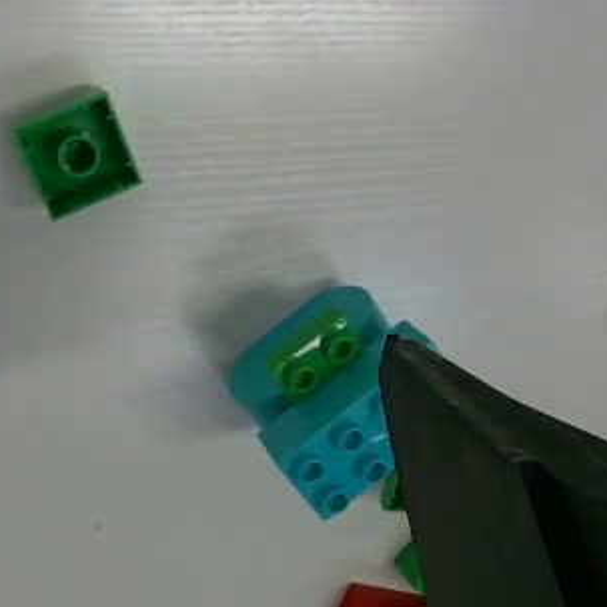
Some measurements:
After rotating the photo 90 degrees clockwise, is the cyan brick at pixel 333,405 higher or lower than the small green brick at pixel 75,151? Lower.
Starting at the cyan brick at pixel 333,405 in the picture, which direction, left or right, leads horizontally to the small green brick at pixel 75,151? Left.
With pixel rows counted downward from the top edge, which has the larger row number, the small green brick at pixel 75,151 or the cyan brick at pixel 333,405? The cyan brick.
